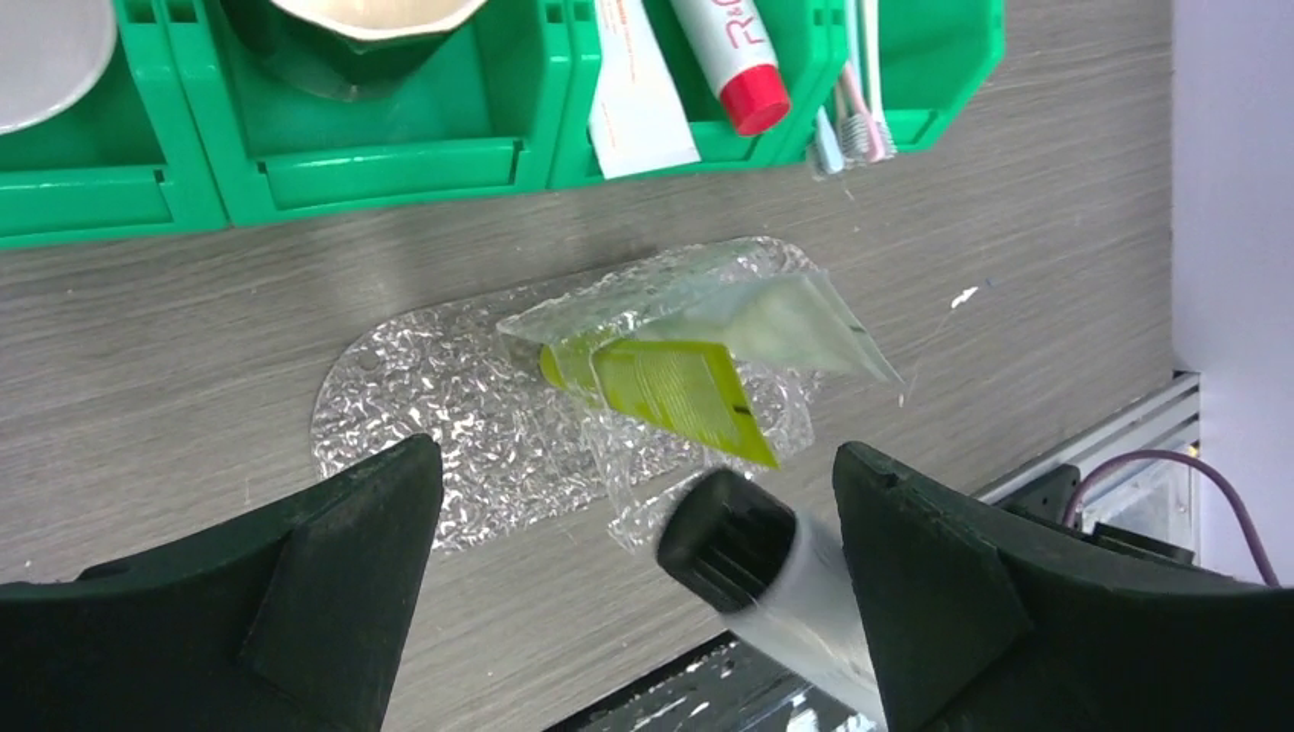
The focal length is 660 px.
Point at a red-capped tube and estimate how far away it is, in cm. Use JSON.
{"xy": [725, 31], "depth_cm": 28.4}
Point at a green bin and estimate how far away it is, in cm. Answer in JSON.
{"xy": [106, 176], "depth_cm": 20.4}
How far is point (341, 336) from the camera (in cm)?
28.3
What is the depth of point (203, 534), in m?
0.088
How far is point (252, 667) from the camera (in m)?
0.078
